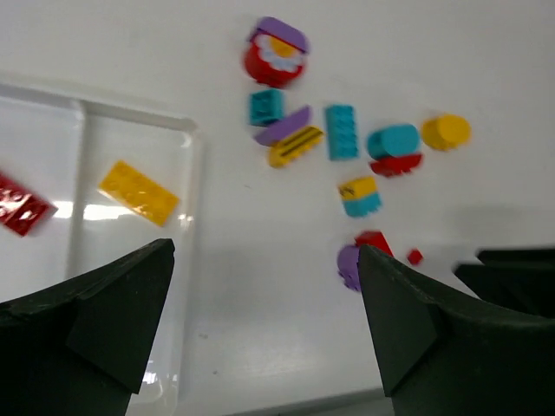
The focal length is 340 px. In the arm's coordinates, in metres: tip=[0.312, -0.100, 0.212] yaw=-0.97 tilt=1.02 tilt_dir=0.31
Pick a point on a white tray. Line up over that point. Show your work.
White tray: pixel (62, 142)
Spot straight below the gripper: (184, 240)
Error right in the image ≈ -0.108 m
Error up in the image ≈ 0.086 m
Image right, in the arm's axes = (cos(yaw), sin(yaw)) = (cos(-0.97), sin(-0.97)) = (0.565, -0.825)
Image up, in the arm's axes = (-sin(yaw), cos(yaw)) = (0.825, 0.565)
Move = error right × image right + error up × image up = -0.108 × (0.565, -0.825) + 0.086 × (0.825, 0.565) = (0.010, 0.138) m
Target = tip + move = (0.312, -0.100) + (0.010, 0.138) = (0.322, 0.038) m
Distance to move = √(0.010² + 0.138²) = 0.138 m
Lined up already (within 0.02 m)? 0.138 ≥ 0.02, so no
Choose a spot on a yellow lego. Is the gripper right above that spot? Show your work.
Yellow lego: pixel (124, 182)
Spot straight below the gripper: (184, 240)
Error right in the image ≈ -0.057 m
Error up in the image ≈ 0.051 m
Image right, in the arm's axes = (cos(yaw), sin(yaw)) = (cos(-0.97), sin(-0.97)) = (0.565, -0.825)
Image up, in the arm's axes = (-sin(yaw), cos(yaw)) = (0.825, 0.565)
Move = error right × image right + error up × image up = -0.057 × (0.565, -0.825) + 0.051 × (0.825, 0.565) = (0.010, 0.076) m
Target = tip + move = (0.312, -0.100) + (0.010, 0.076) = (0.322, -0.024) m
Distance to move = √(0.010² + 0.076²) = 0.077 m
Lined up (within 0.02 m)? 0.077 ≥ 0.02, so no
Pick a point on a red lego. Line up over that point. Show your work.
Red lego: pixel (388, 166)
Spot straight below the gripper: (184, 240)
Error right in the image ≈ 0.235 m
Error up in the image ≈ 0.090 m
Image right, in the arm's axes = (cos(yaw), sin(yaw)) = (cos(-0.97), sin(-0.97)) = (0.565, -0.825)
Image up, in the arm's axes = (-sin(yaw), cos(yaw)) = (0.825, 0.565)
Move = error right × image right + error up × image up = 0.235 × (0.565, -0.825) + 0.090 × (0.825, 0.565) = (0.207, -0.143) m
Target = tip + move = (0.312, -0.100) + (0.207, -0.143) = (0.519, -0.243) m
Distance to move = √(0.207² + (-0.143)²) = 0.252 m
Lined up already (within 0.02 m)? 0.252 ≥ 0.02, so no
